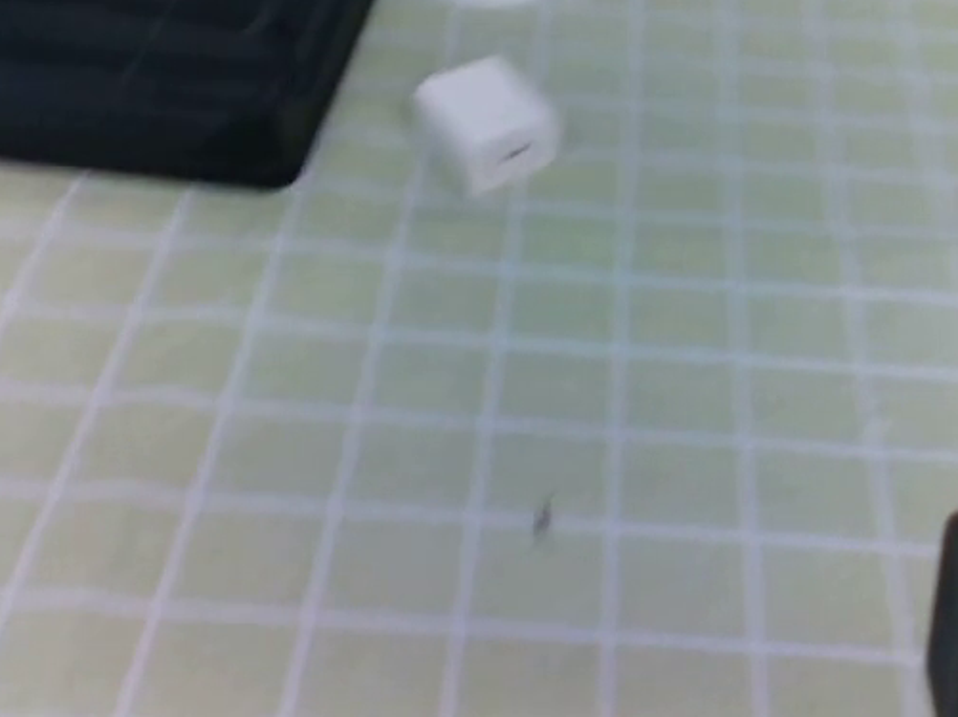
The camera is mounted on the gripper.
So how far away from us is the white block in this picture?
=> 53 cm or so.
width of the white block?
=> Something like 5 cm.
